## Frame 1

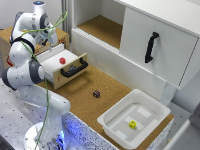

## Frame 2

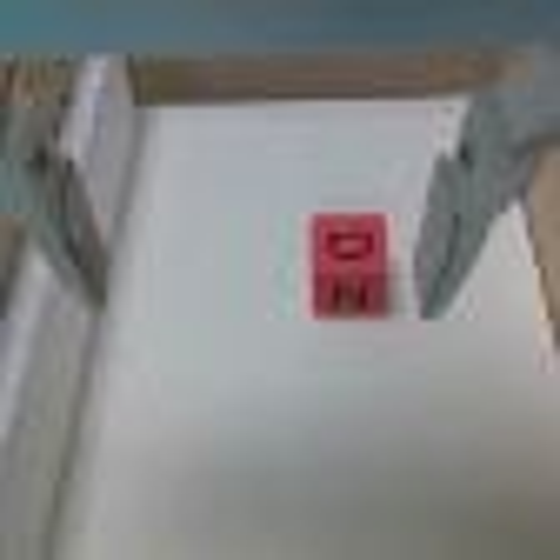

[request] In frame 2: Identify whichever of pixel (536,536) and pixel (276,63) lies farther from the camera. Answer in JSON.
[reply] {"value": "pixel (276,63)"}
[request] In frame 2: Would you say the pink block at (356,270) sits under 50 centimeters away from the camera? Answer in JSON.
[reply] {"value": true}
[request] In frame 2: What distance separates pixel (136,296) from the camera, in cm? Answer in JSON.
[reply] {"value_cm": 35.2}
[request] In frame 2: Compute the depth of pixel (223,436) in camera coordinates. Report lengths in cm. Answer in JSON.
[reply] {"value_cm": 30.5}
